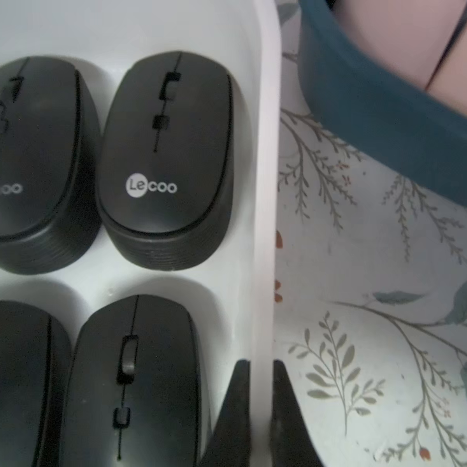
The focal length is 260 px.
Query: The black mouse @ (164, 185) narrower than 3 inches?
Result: Yes.
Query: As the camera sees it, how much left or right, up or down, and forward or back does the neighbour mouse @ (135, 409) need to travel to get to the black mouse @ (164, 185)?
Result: 0.3 inches right, 3.2 inches up and 0.3 inches forward.
